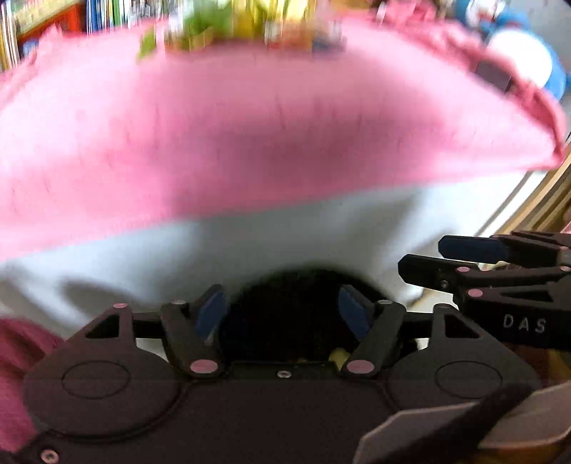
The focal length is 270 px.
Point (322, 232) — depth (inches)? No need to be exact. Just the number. 14
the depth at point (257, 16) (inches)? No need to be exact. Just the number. 9
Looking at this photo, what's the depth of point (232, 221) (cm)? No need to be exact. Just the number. 29
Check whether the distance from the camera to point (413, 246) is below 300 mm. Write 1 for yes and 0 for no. 0
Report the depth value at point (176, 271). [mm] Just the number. 338
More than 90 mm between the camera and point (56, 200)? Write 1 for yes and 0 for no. 1
